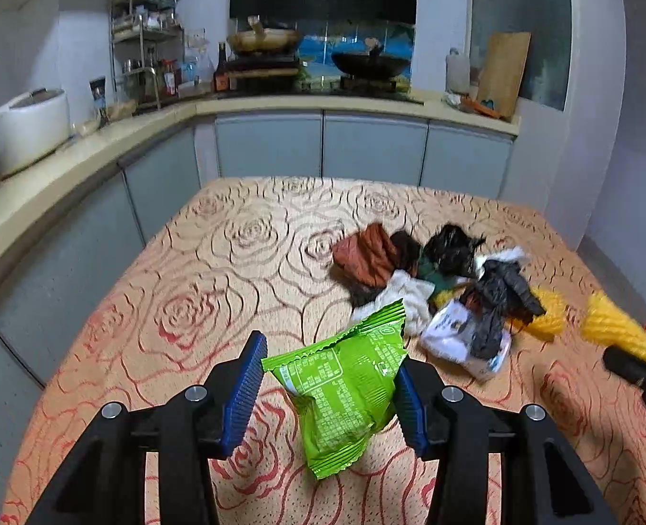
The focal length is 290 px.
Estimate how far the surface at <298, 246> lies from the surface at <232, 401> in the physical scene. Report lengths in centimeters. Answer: Around 27.5 cm.
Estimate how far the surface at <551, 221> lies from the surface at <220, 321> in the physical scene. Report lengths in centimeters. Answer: Around 108.8 cm.
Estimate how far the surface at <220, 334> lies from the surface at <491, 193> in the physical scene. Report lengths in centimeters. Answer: Around 117.0 cm.
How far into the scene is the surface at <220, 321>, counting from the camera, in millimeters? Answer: Maybe 248 mm.
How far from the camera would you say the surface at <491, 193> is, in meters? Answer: It's roughly 1.040 m from the lens.
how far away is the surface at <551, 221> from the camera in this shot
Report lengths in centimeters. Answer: Roughly 81.1 cm from the viewpoint.
